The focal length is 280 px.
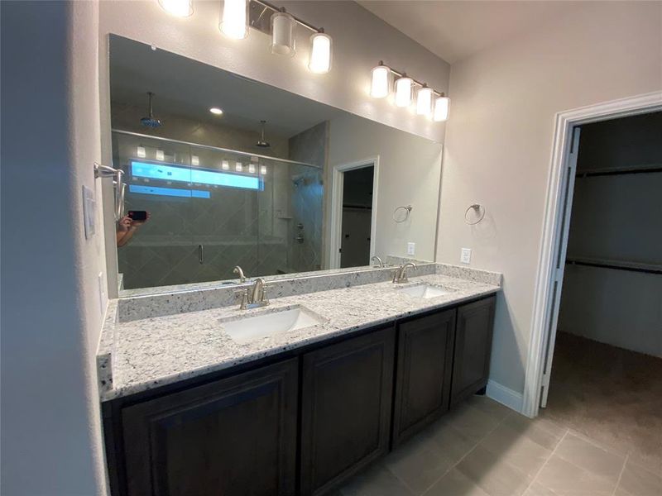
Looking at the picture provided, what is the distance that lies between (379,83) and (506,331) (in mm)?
1969

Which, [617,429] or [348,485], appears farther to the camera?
[617,429]

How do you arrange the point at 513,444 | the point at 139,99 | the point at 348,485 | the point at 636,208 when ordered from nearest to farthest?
the point at 139,99 < the point at 348,485 < the point at 513,444 < the point at 636,208

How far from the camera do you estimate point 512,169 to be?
77.6 inches

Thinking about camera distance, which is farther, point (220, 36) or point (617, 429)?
point (617, 429)

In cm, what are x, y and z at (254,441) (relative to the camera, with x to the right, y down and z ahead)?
(-27, 69, 99)

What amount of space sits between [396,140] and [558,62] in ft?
3.47

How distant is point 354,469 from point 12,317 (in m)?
1.42

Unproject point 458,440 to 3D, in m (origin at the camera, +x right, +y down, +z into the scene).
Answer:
(0.79, 1.18, 1.71)

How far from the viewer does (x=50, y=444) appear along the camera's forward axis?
0.50m

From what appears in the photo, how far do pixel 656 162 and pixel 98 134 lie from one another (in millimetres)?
4446

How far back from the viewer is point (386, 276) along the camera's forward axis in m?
2.13

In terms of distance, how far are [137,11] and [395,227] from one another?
190 cm

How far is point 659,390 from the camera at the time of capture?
2.25 meters

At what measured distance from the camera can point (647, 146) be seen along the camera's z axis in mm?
2818

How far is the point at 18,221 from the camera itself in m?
0.44

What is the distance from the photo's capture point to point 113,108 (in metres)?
1.12

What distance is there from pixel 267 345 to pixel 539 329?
1.89 meters

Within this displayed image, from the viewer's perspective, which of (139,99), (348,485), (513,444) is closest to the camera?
(139,99)

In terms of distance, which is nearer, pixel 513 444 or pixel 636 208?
pixel 513 444

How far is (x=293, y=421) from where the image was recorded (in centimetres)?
107

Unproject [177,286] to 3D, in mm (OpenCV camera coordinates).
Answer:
(-742, 186, 1348)

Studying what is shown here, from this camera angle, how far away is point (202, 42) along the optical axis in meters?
1.25
